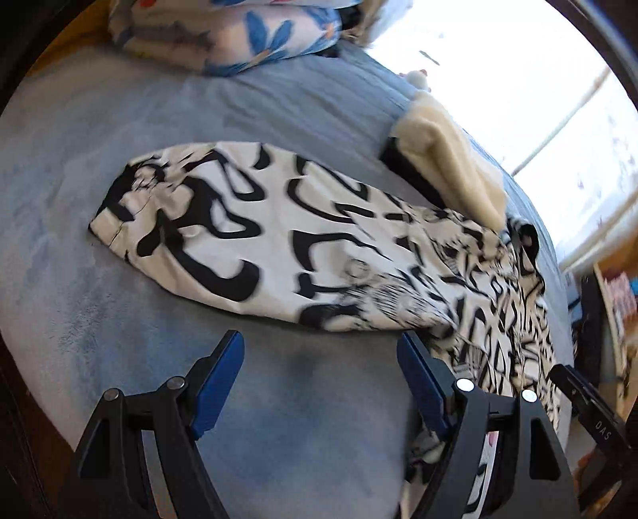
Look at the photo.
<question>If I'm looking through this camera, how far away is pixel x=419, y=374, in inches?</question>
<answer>3.3 inches.</answer>
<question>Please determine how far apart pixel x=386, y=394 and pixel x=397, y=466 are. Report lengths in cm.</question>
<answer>7.1 centimetres.</answer>
